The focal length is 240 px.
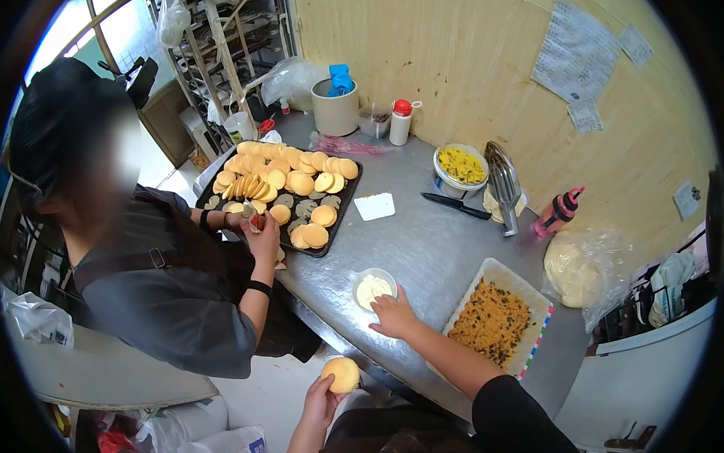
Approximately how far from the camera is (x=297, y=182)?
81.4cm

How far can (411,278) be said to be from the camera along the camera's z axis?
69.7 centimetres

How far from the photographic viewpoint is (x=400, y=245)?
29.09 inches

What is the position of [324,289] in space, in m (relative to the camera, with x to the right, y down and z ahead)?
(-0.109, 0.184, 0.688)

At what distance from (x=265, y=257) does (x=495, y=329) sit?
65.1cm

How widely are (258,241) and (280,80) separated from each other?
0.74 meters

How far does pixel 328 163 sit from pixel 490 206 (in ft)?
2.00

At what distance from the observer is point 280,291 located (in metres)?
0.69

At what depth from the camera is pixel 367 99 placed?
966mm

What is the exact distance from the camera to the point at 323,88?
89.3 centimetres

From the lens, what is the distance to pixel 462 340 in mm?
574

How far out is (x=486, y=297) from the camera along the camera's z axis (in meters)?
0.64

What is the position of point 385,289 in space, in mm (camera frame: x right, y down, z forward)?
(63, 172, 642)

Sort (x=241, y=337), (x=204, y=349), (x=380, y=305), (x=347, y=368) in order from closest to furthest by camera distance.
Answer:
(x=204, y=349), (x=241, y=337), (x=347, y=368), (x=380, y=305)

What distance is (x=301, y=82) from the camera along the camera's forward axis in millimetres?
847

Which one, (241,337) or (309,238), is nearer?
(241,337)

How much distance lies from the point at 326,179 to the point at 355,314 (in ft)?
1.52

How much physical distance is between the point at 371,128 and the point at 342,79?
0.25 meters

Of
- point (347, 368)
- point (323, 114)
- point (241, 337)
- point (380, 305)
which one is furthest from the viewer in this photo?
point (323, 114)

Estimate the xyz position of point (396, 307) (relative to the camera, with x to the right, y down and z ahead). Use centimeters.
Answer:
(8.2, 19.2, 54.6)

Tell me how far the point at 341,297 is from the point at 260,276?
0.26 m
